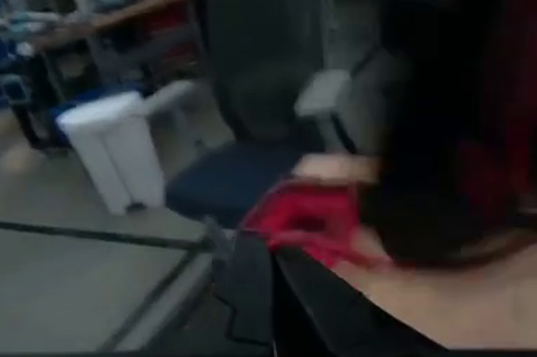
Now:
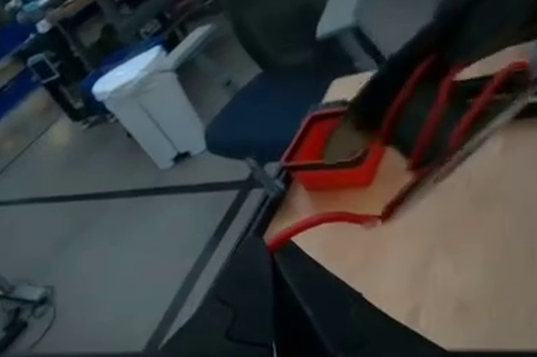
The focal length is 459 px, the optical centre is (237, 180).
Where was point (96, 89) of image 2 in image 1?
[64, 120]
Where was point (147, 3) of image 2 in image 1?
[134, 51]
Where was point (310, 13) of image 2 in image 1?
[288, 93]
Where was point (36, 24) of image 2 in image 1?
[17, 44]
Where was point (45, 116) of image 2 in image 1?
[5, 138]
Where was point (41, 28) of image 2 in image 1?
[22, 50]
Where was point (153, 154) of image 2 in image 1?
[107, 198]
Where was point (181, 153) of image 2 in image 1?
[136, 202]
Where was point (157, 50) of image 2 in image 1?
[134, 95]
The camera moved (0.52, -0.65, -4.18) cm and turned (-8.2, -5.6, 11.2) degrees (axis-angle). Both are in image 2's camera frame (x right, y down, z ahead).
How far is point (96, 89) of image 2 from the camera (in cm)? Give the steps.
Match in image 1: (64, 120)
Lens distortion: small
With the camera's turn undone = (64, 120) rotated by (8.2, 5.6, -11.2) degrees = (95, 86)
Parallax in y = 86 − 89 = -3 px, too small to triangulate
Depth ≈ 249.0 cm
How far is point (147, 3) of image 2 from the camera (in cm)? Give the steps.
Match in image 1: (134, 51)
Lens distortion: small
With the camera's turn undone = (134, 51) rotated by (8.2, 5.6, -11.2) degrees = (146, 0)
Parallax in y = 0 − 3 = -3 px, too small to triangulate
Depth ≈ 348.1 cm
